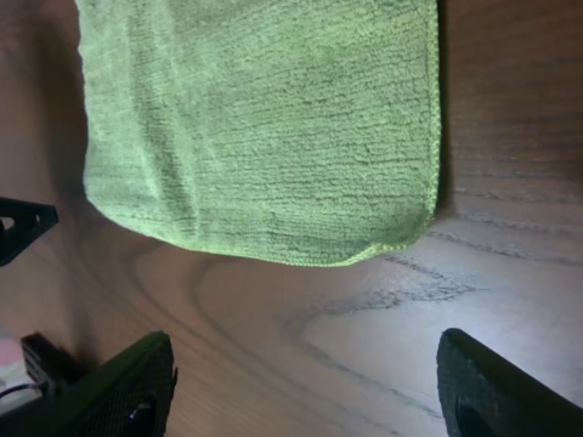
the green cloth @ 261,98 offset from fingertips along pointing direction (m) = 0.13
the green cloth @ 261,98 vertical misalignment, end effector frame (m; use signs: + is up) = 0.04
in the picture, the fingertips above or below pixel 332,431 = above
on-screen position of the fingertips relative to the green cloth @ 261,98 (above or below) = below
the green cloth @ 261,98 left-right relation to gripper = left
